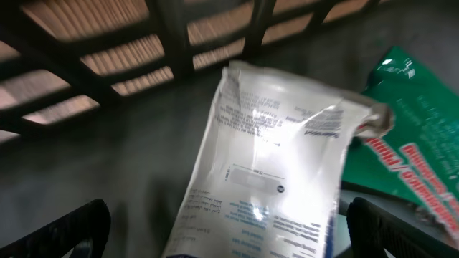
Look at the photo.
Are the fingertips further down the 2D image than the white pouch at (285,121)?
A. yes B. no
A. yes
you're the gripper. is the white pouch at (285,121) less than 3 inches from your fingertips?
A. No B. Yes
B. Yes
